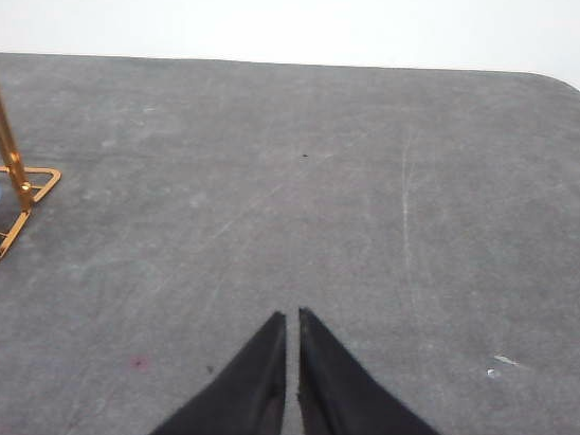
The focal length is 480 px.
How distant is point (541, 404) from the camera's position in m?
0.239

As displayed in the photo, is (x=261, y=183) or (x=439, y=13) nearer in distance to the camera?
(x=261, y=183)

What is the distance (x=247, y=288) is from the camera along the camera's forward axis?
0.979 feet

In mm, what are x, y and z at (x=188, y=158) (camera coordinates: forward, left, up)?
(436, 92, 54)

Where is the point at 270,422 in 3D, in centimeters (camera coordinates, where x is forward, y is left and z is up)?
(8.9, 0.4, -3.8)

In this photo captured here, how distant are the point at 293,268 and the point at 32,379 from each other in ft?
0.518

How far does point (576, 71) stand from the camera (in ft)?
2.219

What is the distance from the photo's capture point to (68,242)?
328mm

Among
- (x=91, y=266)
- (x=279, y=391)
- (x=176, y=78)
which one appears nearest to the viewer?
(x=279, y=391)

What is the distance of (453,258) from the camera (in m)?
0.331

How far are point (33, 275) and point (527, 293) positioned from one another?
0.310m

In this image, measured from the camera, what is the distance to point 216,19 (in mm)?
654

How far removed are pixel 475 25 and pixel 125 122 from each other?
1.563 ft

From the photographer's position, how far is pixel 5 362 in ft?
0.808

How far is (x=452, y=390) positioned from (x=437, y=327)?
0.042 metres

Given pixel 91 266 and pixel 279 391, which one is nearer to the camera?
pixel 279 391

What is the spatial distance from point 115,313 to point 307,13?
51.2 cm

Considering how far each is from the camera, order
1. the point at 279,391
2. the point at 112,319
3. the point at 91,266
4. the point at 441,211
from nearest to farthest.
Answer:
the point at 279,391, the point at 112,319, the point at 91,266, the point at 441,211

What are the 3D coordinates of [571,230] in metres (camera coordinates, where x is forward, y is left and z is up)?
(0.366, -0.214, -0.010)

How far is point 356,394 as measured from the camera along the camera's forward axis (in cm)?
8.3

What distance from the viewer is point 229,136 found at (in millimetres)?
479

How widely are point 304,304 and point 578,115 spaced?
0.466m

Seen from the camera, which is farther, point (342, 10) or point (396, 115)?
point (342, 10)
